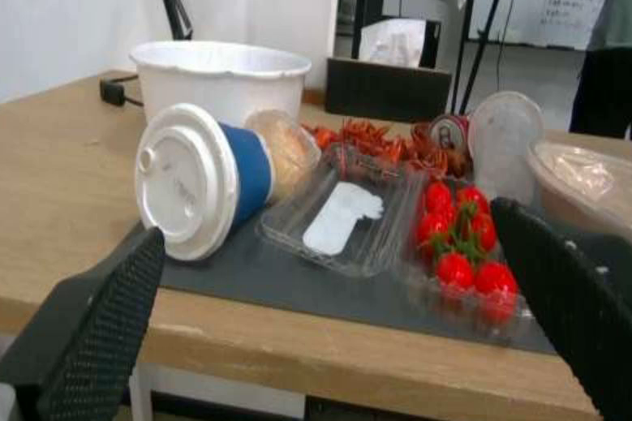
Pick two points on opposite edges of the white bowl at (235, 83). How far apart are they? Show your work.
Physical size: about 18.2 cm
Edges: (138, 79), (303, 87)
Size in the image = sqrt((303 - 138)^2 + (87 - 79)^2) = 165 px
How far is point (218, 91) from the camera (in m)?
0.40
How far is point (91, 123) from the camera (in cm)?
54.9
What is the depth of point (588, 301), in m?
0.08
